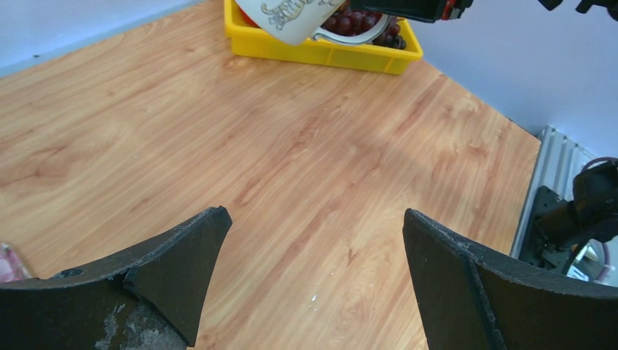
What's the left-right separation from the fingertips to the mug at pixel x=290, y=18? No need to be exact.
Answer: Roughly 0.02 meters to the left for the mug at pixel x=290, y=18.
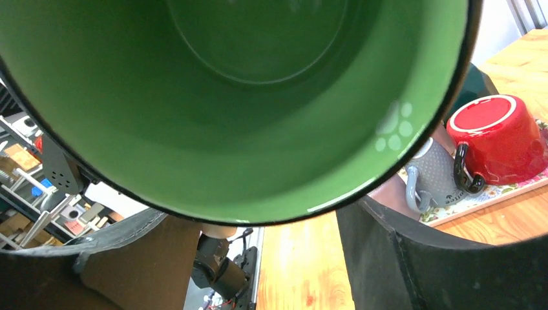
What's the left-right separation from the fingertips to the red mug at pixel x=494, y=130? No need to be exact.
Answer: Roughly 0.26 meters to the right for the red mug at pixel x=494, y=130.
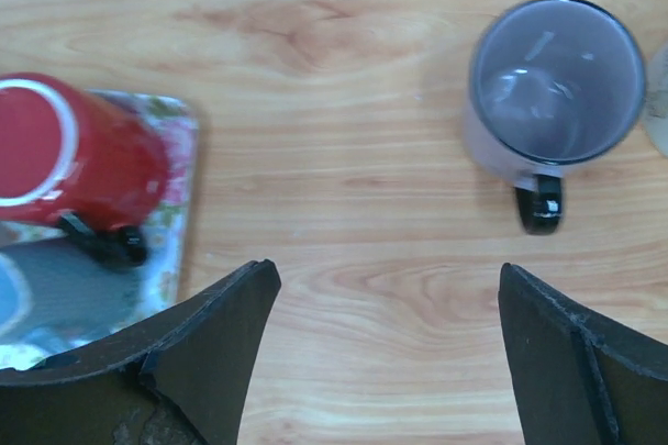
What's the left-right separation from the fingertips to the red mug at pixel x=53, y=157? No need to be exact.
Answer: Roughly 0.17 meters to the left for the red mug at pixel x=53, y=157.
